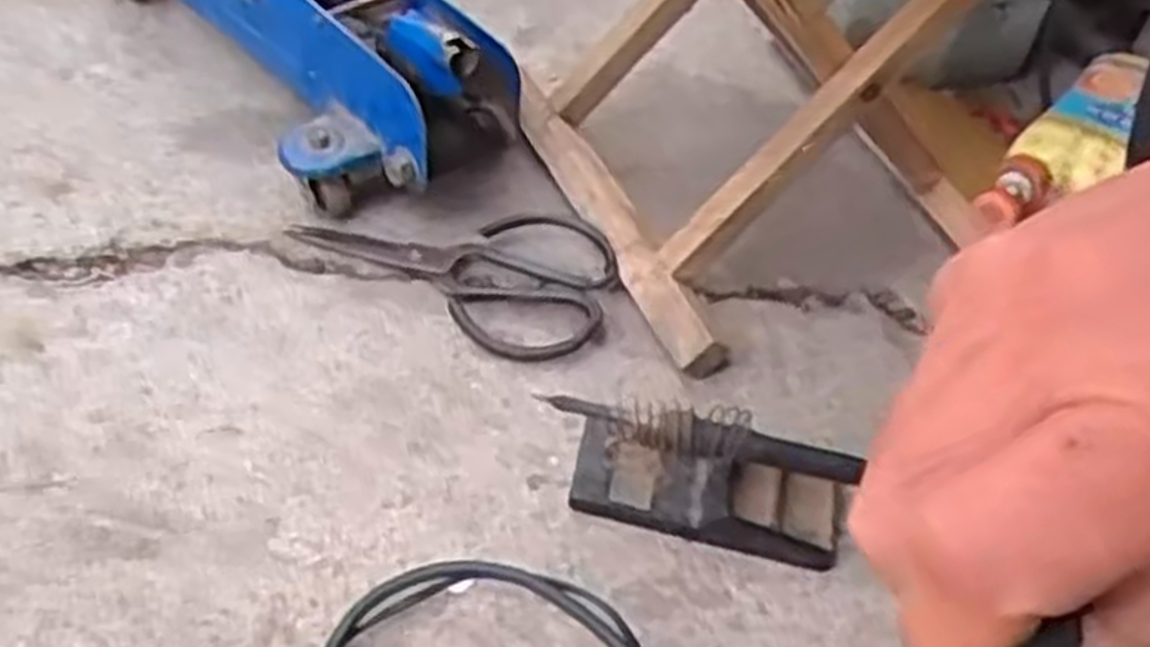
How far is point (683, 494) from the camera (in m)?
0.63
